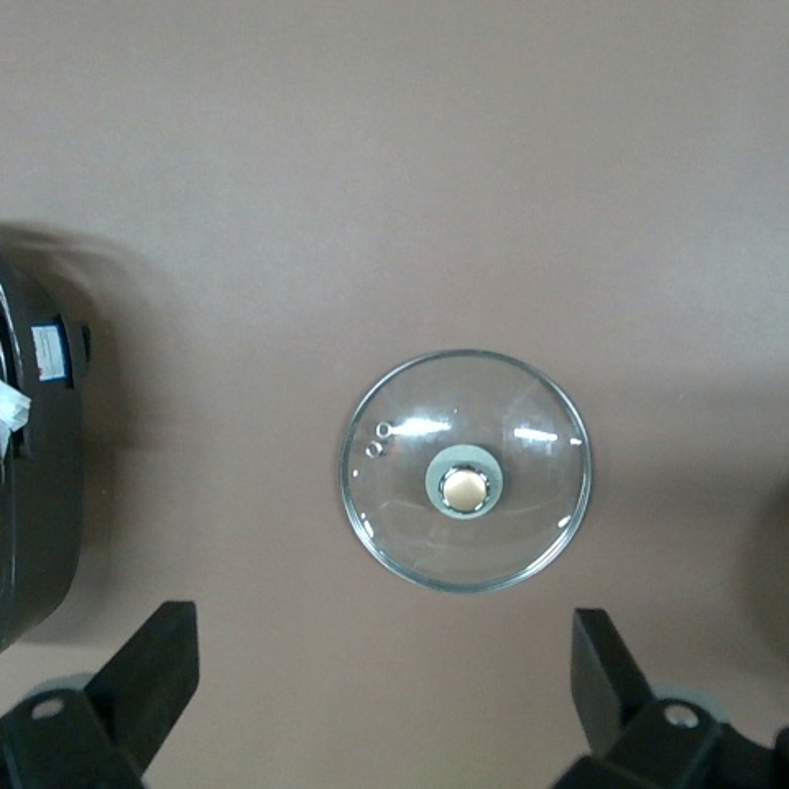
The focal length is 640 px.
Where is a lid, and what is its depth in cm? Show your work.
Pixel: (466, 461)
Edges: (341, 470), (592, 470)
Apparent size = 592 - 341 = 251 px
Real size ≈ 24.2 cm
Depth = focal length * real size / apparent size = 640 * 24.2 / 251 = 61.7 cm
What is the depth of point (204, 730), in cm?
65.8
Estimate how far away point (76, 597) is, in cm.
64.2
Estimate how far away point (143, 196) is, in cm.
58.7
